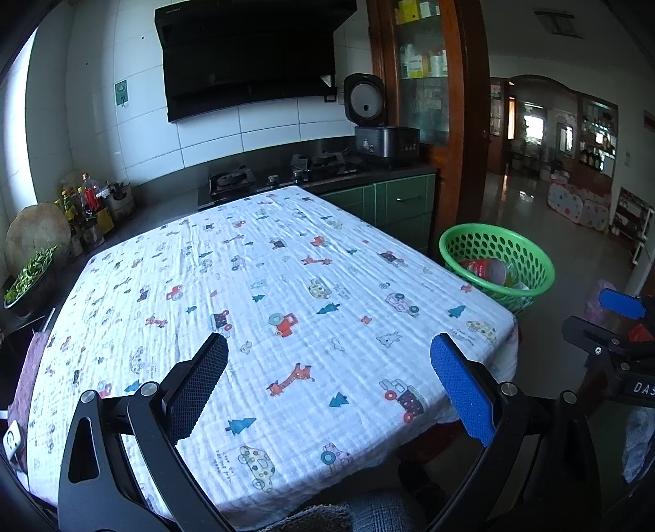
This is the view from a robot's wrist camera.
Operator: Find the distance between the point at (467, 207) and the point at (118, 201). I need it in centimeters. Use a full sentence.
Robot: In the real scene, the point at (467, 207) and the point at (118, 201) are separated by 169.6 cm, point to point.
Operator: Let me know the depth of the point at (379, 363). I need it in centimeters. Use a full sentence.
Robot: In this image, the depth of the point at (379, 363) is roughly 24.8 cm.
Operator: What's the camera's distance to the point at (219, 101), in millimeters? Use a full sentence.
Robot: Along the camera's viewing axis, the point at (219, 101) is 945 mm out.
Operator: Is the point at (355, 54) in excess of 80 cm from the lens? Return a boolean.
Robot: true
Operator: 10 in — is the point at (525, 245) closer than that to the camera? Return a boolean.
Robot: false
